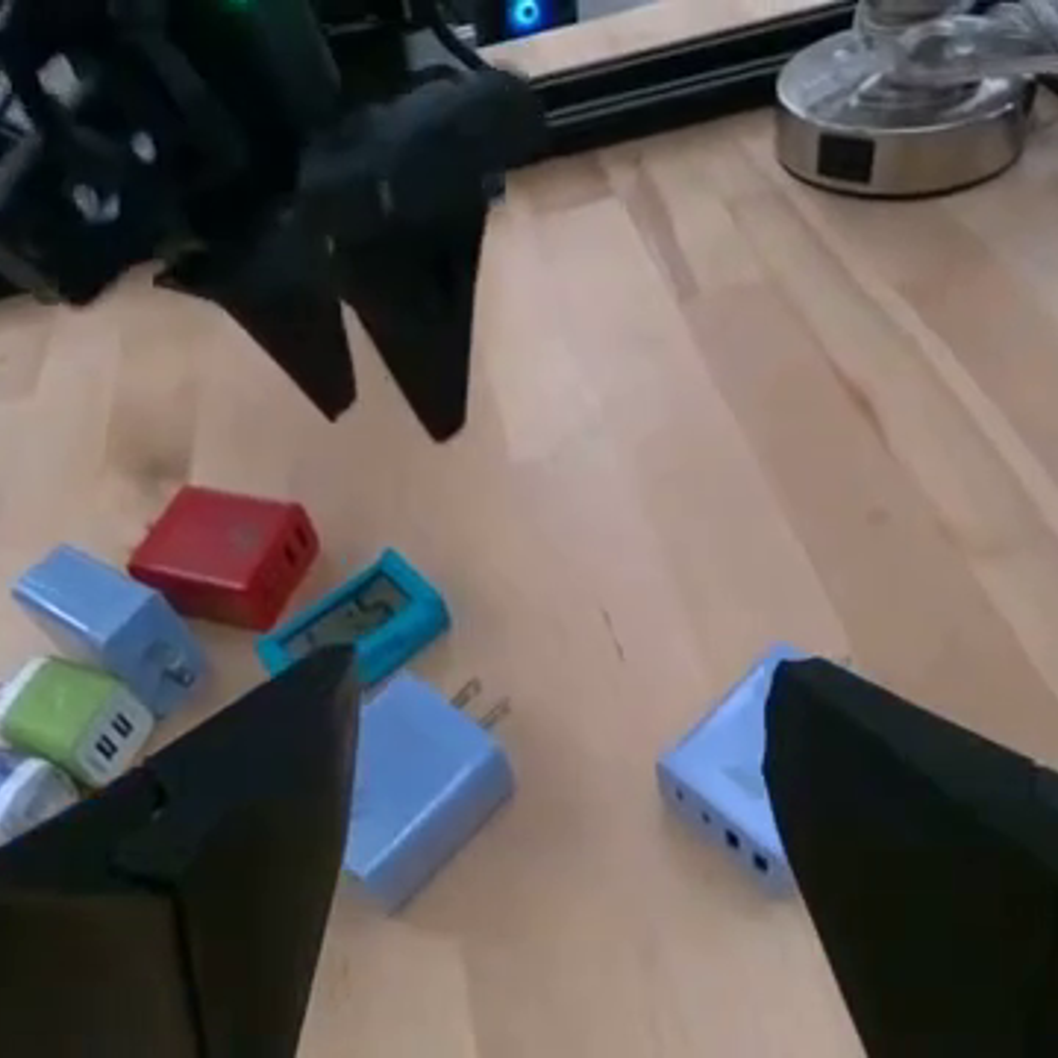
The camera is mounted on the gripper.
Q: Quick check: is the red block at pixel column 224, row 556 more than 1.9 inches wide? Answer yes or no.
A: yes
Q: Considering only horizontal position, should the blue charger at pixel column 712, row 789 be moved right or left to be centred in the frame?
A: left
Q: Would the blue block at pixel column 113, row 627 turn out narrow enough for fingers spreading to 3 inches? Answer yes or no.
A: yes
